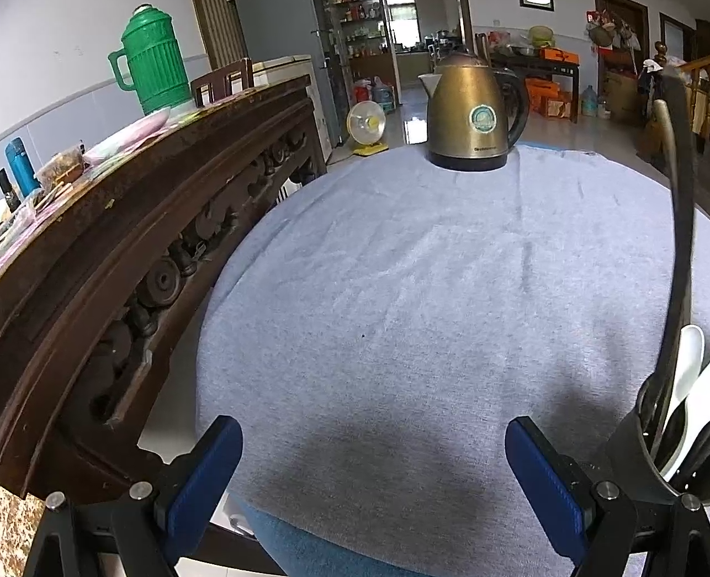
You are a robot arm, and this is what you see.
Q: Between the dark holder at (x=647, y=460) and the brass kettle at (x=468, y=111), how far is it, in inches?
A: 21.9
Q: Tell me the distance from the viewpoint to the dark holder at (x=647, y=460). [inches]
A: 3.4
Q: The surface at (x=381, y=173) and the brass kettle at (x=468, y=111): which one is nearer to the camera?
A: brass kettle at (x=468, y=111)
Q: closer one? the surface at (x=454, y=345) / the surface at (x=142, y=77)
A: surface at (x=454, y=345)
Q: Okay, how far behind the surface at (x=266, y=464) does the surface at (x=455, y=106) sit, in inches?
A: 10.9
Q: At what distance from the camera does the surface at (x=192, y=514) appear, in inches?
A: 2.5
